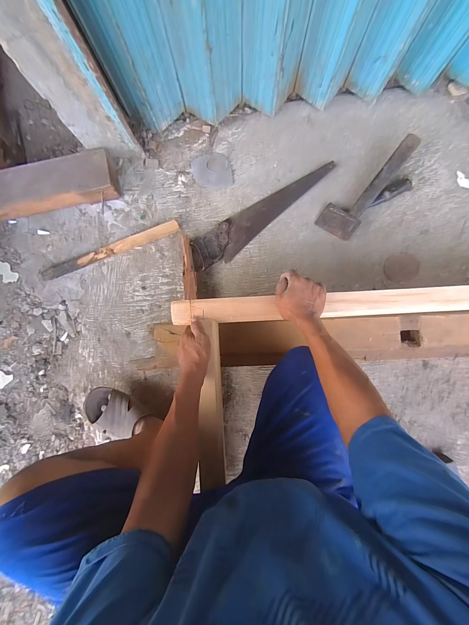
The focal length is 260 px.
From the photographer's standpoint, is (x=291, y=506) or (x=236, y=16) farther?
(x=236, y=16)

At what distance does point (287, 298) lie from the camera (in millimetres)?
540

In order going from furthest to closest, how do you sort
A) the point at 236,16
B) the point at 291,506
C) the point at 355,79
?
the point at 355,79, the point at 236,16, the point at 291,506

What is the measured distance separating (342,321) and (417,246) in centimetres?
33.3

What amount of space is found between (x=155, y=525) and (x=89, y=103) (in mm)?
865

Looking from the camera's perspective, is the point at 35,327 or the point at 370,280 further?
the point at 35,327

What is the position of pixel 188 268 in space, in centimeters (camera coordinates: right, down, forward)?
(-13.4, -12.9, 75.3)

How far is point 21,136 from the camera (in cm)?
88.0

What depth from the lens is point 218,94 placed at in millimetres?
703

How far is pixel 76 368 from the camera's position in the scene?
805 millimetres

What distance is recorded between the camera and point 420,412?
0.732 meters

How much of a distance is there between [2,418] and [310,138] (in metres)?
1.269

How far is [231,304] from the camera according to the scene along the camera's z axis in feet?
1.905

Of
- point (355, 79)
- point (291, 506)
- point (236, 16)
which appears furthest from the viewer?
point (355, 79)

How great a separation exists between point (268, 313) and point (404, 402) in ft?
1.653

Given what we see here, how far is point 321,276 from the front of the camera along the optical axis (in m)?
0.755

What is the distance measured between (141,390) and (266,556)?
24.02 inches

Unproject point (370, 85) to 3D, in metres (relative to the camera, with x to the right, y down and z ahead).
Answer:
(0.390, -0.649, 0.739)

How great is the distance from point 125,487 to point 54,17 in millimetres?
796

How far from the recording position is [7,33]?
0.471 m

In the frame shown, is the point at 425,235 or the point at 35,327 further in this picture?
the point at 35,327

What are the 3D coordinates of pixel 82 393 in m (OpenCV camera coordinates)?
(-0.461, 0.246, 0.787)

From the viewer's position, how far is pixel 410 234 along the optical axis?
760 millimetres
